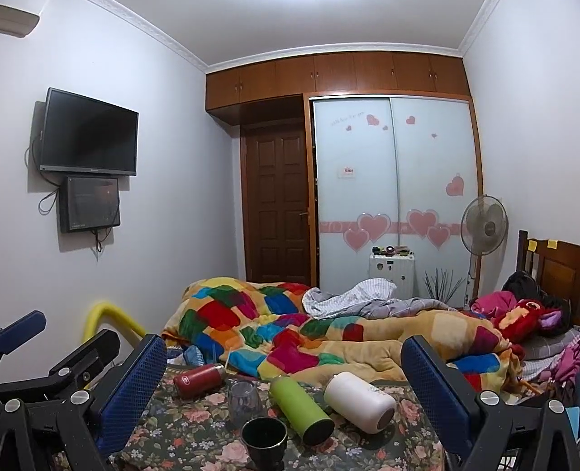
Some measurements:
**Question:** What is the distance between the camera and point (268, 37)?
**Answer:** roughly 2.0m

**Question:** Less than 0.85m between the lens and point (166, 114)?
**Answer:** no

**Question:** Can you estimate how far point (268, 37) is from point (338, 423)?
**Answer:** roughly 2.6m

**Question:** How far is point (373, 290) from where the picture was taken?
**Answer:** roughly 1.2m

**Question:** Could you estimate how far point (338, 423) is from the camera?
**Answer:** roughly 0.4m

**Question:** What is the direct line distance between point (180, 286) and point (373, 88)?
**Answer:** roughly 2.3m

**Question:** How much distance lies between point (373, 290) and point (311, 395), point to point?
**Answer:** roughly 0.7m

